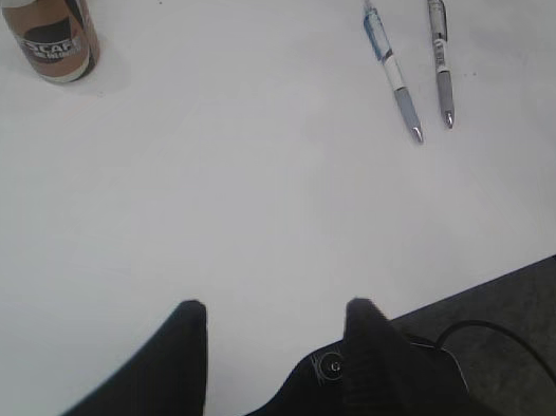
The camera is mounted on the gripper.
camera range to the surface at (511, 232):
18.5in
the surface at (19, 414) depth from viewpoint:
14.5in
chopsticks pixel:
Not found
